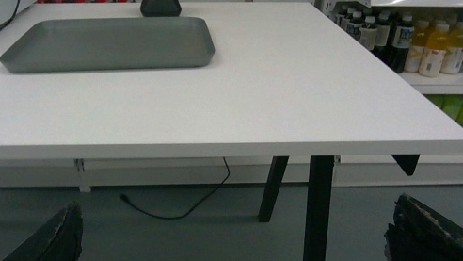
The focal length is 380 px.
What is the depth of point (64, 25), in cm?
80.3
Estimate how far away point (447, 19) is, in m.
1.407
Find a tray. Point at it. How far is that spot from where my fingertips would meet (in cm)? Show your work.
Where the fingertips would meet: pixel (234, 210), depth ≈ 10.1 cm
Tray: pixel (190, 41), depth ≈ 74.5 cm
Ahead = object depth - fingertip depth = 74.5 - 10.1 = 64.4 cm
Right of the fingertips ≈ -2.9 cm
Down from the fingertips ≈ -18.7 cm
Straight-line distance = √(ahead² + right² + down²) = √(64.4² + (-2.9)² + (-18.7)²) = 67.1 cm
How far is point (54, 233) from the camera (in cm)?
8.4
